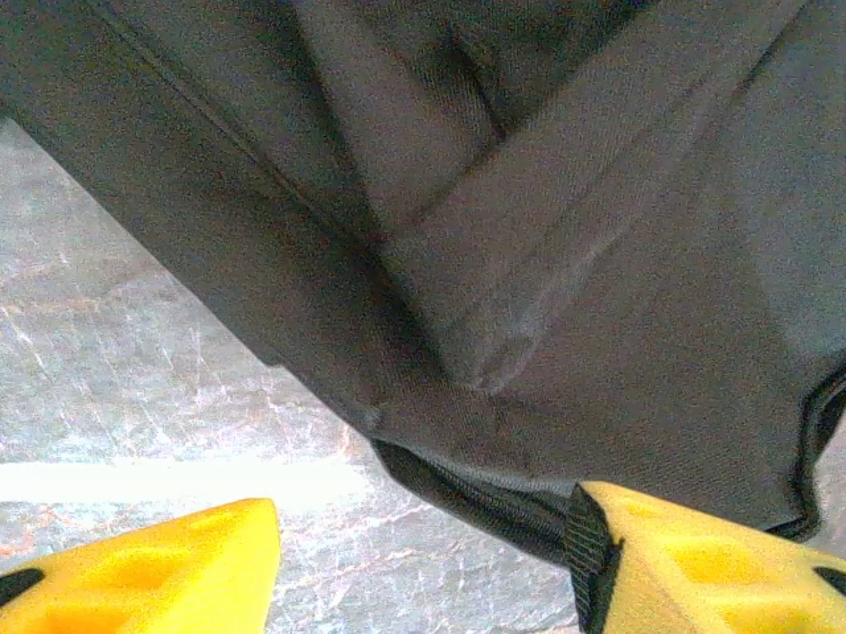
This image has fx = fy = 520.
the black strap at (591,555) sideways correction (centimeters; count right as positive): 2.7
